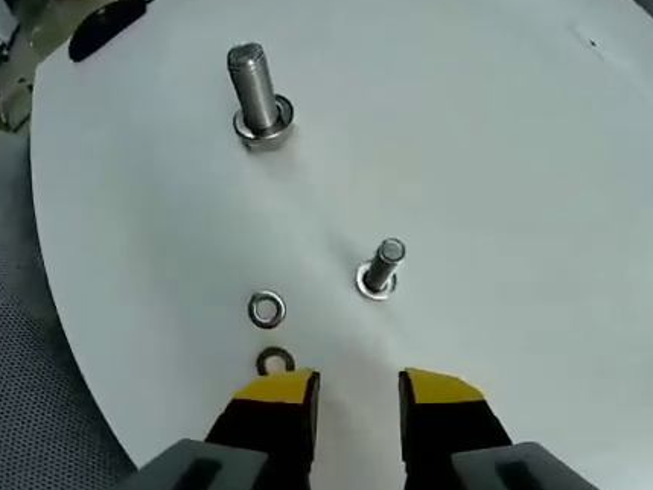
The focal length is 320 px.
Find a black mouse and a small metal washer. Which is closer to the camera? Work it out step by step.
Black mouse: at (119, 12), depth ~ 24.3 cm
Small metal washer: at (265, 297), depth ~ 15.7 cm
Depths: 15.7 < 24.3
Closer to the camera: small metal washer
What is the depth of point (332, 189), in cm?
18.0
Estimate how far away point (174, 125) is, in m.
0.196
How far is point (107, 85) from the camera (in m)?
0.217
